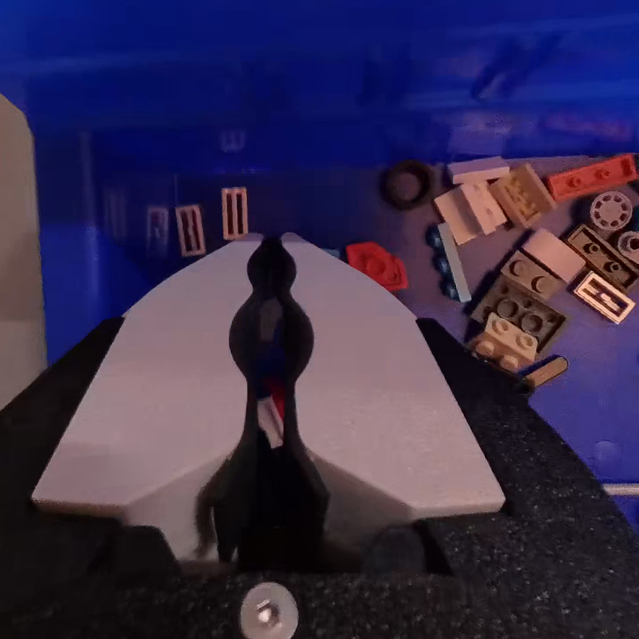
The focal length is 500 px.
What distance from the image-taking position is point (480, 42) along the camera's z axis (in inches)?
3.20

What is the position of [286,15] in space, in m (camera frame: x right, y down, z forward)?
(-0.005, -0.046, 0.069)

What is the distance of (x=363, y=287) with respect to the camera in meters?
0.106

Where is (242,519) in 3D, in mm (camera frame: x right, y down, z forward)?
(-26, 62, 163)

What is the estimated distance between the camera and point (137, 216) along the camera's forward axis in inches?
5.05

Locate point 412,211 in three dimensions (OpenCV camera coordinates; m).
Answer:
(0.027, -0.035, 0.155)

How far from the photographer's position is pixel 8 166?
0.155m

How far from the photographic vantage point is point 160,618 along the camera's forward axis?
0.169ft

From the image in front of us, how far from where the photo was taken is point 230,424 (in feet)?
0.248

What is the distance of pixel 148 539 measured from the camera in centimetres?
6.1

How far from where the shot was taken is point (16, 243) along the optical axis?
0.160 meters

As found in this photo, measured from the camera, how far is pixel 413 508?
0.068m
